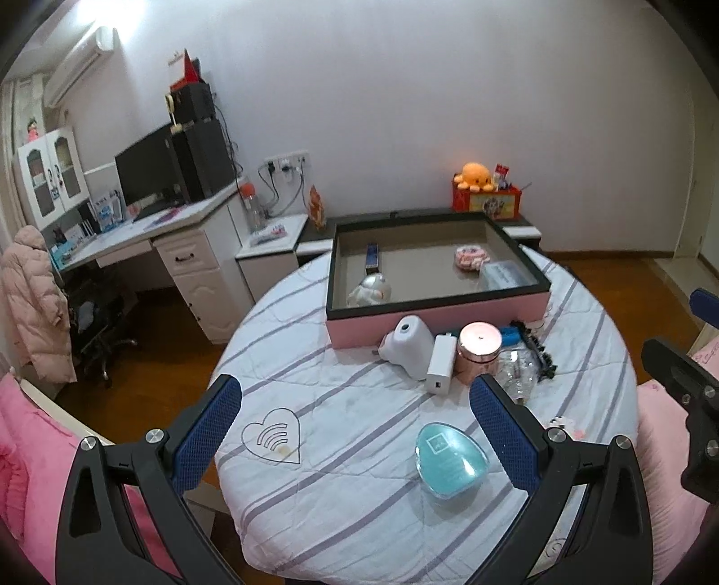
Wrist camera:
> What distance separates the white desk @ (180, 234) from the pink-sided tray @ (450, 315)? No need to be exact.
Around 110 centimetres.
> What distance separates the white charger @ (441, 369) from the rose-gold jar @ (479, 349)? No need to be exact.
Around 4 centimetres.
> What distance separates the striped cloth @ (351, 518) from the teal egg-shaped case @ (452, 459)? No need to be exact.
Around 10 centimetres.
